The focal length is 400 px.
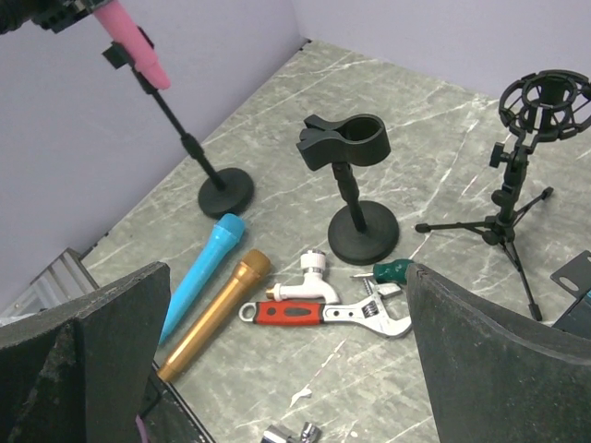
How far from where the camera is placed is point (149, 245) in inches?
29.71

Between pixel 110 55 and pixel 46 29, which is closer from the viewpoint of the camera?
pixel 46 29

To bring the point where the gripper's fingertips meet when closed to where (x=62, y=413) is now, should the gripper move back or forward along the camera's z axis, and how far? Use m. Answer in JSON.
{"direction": "back", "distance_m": 0.063}

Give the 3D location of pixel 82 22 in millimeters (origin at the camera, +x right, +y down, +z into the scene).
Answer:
(-340, -318, 637)

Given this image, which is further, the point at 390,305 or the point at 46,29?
the point at 390,305

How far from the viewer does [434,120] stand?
704mm

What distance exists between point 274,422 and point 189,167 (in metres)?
0.521

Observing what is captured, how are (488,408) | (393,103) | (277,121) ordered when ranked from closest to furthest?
(488,408) → (393,103) → (277,121)

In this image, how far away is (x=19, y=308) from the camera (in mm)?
766

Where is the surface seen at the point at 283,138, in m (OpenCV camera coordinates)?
(-0.025, -0.164, 0.793)

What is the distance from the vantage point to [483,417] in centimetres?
8.2

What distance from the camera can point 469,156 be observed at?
2.119 ft

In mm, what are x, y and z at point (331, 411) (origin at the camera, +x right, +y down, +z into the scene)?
(47, 244, 513)

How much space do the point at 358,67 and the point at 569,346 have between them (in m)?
0.841

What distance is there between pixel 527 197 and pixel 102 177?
74.8cm

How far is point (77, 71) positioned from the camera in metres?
0.665

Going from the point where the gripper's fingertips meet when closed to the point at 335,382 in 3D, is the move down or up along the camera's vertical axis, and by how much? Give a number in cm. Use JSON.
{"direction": "down", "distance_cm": 19.5}

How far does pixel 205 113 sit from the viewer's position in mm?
881

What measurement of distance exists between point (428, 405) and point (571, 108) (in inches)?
14.59

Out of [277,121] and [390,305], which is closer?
[390,305]

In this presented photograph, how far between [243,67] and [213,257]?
18.45 inches

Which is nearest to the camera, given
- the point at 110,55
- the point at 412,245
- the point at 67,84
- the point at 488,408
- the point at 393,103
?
the point at 488,408

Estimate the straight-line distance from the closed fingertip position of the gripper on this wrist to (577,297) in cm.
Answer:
19.3

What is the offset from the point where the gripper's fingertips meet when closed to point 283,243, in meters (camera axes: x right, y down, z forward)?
(-0.017, 0.018, 0.517)

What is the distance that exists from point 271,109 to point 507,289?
0.566m

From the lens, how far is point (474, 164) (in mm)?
635

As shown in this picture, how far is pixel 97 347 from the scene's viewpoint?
0.327ft
